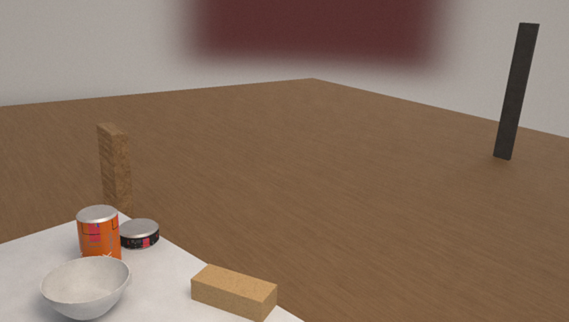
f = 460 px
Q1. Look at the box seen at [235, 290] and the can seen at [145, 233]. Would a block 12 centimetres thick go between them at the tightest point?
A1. Yes

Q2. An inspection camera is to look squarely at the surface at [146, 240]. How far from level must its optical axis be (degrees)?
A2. Roughly 0°

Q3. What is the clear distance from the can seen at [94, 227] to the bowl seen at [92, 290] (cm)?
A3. Roughly 4 centimetres

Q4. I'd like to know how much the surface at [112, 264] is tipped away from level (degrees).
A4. Roughly 72°

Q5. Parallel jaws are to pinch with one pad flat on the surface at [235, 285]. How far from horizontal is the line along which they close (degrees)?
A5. Roughly 90°

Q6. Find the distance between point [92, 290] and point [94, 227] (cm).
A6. Roughly 11 centimetres

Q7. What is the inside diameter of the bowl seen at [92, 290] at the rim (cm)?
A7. Roughly 13 centimetres

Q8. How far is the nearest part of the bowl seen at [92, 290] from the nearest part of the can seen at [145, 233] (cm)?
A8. Roughly 12 centimetres

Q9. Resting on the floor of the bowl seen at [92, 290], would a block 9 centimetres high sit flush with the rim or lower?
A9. No

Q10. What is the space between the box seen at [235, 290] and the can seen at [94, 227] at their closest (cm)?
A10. Roughly 19 centimetres

